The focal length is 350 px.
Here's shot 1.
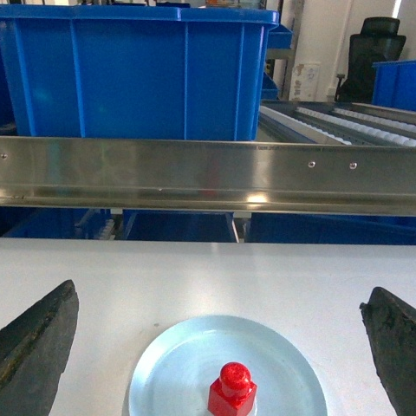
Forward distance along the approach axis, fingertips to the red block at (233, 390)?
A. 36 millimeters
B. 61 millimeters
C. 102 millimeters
C
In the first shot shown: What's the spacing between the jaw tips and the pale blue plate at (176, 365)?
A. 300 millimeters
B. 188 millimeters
A
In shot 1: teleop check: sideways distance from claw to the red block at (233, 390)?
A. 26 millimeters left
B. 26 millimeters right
B
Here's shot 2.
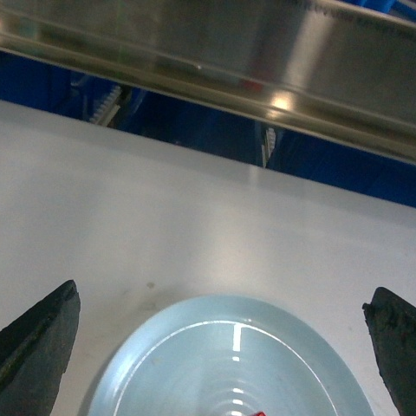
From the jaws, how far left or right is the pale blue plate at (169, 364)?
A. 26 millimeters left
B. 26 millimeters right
A
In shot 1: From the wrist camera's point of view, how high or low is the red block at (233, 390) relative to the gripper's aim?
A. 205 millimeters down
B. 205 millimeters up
A
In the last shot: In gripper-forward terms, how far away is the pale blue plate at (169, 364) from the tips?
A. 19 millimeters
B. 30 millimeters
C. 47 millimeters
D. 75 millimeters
D
